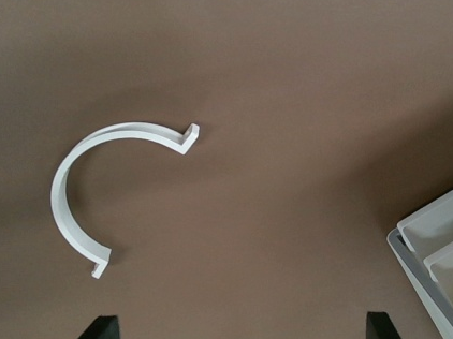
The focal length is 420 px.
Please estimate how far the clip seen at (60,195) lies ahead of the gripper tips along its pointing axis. 0.248 m
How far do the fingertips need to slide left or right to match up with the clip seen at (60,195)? 0.200 m to the left
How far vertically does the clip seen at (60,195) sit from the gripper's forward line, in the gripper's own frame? 0.009 m up
